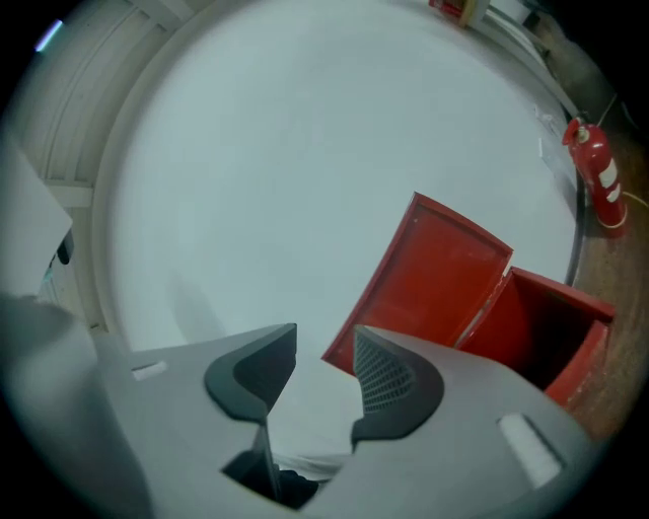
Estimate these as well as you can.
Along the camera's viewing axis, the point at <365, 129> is 17.1 cm out.
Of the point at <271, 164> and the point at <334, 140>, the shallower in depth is the point at <334, 140>.
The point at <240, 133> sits 21.7 cm from the camera.
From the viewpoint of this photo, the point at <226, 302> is 27.0 cm away.
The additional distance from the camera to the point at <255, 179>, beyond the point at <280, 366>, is 13.8 cm.
